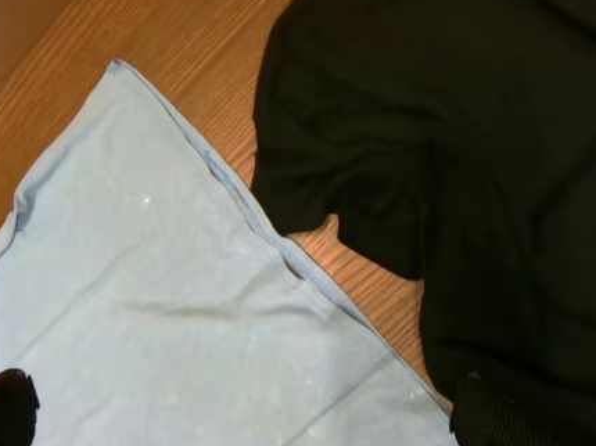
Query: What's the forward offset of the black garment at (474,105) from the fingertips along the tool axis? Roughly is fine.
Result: 291 mm
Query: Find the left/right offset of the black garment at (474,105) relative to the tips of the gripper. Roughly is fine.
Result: right by 180 mm
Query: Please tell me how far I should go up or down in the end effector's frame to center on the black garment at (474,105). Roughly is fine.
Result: up by 13 mm
